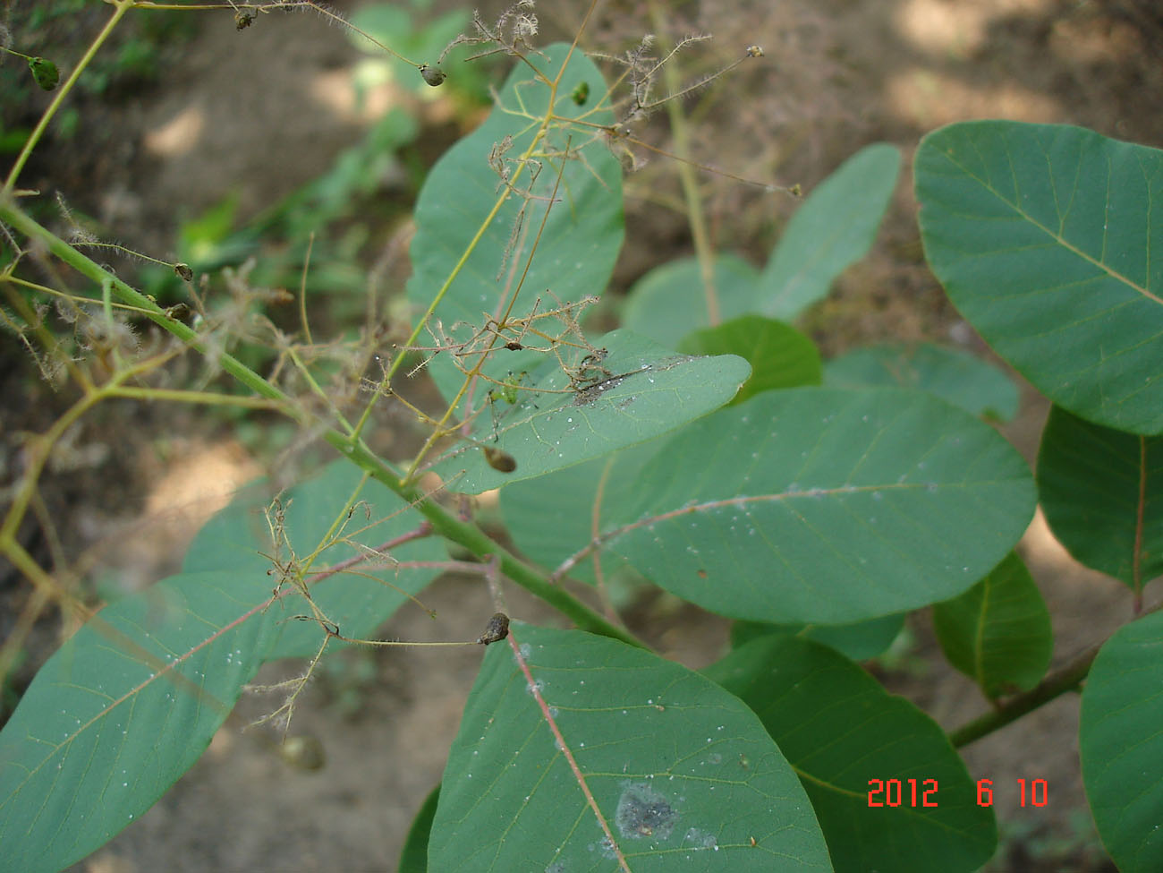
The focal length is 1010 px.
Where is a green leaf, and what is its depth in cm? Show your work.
Location: (826, 507)
Edges: (578, 545), (1031, 489)
Size in the image = √((1031 − 578)² + (545 − 489)²) = 456 px
Physical size ≈ 6.3 cm
Distance = focal length × physical size / size in the image = 1010 × 6.3 / 456 = 14.0 cm
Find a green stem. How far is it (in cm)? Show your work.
Location: (1027, 699)
Edges: (953, 744), (1101, 646)
Size in the image = √((1101 − 953)² + (744 − 646)²) = 178 px
Physical size ≈ 2.8 cm
Distance = focal length × physical size / size in the image = 1010 × 2.8 / 178 = 15.9 cm
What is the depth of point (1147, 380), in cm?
13.1
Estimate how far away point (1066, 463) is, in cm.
14.6
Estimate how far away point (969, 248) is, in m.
0.135
